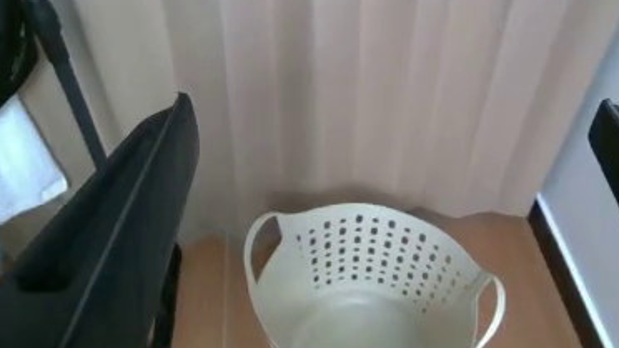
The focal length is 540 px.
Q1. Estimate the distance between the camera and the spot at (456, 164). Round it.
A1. 4 ft.

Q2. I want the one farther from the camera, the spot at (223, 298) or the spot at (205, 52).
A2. The spot at (223, 298).

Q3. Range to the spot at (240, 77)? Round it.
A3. 4 ft.

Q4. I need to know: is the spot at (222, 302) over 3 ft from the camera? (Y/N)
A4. Y.

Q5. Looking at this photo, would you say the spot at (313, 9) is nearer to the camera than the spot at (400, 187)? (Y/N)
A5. Y.

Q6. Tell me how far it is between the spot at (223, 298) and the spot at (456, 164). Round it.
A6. 2 ft.

